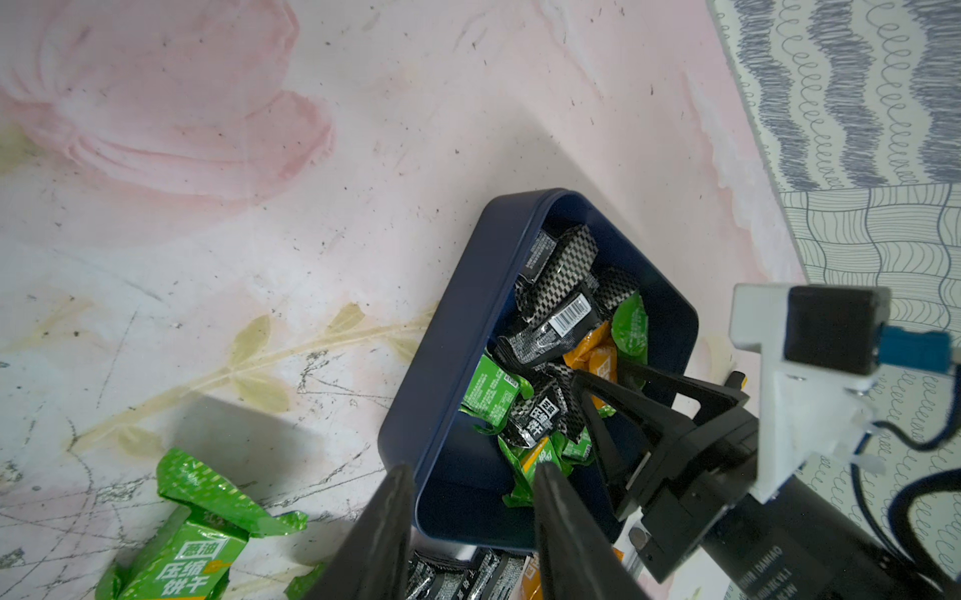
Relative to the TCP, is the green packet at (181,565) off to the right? No.
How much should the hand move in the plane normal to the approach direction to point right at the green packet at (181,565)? Shift 13.0 cm to the left and 8.1 cm down.
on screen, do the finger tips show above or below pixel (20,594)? In the picture, the finger tips are above pixel (20,594).
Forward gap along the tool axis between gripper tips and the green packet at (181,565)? I'd say 2.0 cm.
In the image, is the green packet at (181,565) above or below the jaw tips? The green packet at (181,565) appears below the jaw tips in the image.
